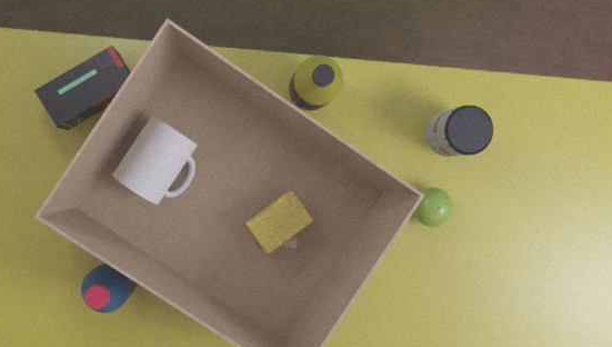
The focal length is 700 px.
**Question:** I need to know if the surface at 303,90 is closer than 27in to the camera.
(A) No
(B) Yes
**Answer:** (A)

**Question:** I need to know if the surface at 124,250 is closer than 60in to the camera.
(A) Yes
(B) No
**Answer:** (A)

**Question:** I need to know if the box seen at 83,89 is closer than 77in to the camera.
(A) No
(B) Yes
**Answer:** (B)

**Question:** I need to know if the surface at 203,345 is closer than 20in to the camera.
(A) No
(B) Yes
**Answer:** (A)

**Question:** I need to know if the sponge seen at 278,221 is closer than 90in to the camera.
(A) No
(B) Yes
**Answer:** (B)

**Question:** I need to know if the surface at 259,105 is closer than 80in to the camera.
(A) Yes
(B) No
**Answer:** (A)

